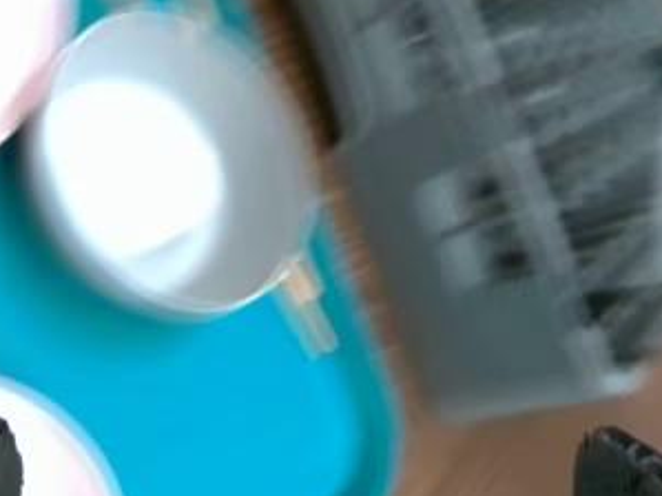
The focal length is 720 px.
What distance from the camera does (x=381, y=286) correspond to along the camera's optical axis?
40.3 centimetres

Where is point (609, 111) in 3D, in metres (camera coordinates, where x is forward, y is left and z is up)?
(0.612, -0.235, 0.116)

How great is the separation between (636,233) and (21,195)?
0.49 metres

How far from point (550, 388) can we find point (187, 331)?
181 mm

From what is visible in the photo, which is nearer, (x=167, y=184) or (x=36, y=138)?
(x=36, y=138)

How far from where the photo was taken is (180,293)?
295 mm

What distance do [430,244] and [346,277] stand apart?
1.88 inches

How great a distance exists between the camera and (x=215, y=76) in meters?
0.31

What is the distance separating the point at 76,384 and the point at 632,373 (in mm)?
261

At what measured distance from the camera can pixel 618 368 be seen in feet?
1.22

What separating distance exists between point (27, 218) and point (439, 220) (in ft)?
0.65

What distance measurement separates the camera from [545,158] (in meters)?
0.52

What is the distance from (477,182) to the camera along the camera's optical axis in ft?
1.16

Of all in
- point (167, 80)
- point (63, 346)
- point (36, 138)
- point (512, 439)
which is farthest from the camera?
point (512, 439)

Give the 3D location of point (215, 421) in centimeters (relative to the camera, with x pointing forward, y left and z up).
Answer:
(30.8, 4.9, -7.3)

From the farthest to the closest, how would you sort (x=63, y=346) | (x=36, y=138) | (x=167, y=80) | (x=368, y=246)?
(x=368, y=246) > (x=167, y=80) > (x=63, y=346) > (x=36, y=138)

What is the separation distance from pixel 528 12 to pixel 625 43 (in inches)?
6.85

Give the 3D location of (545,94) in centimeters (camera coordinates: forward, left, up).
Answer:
(54.4, -16.1, 11.7)

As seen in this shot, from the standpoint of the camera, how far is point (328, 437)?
349 mm

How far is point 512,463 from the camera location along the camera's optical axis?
1.472ft

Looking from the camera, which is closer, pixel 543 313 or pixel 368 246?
pixel 543 313

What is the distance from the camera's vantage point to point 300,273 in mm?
356

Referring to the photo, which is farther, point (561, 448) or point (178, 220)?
point (561, 448)
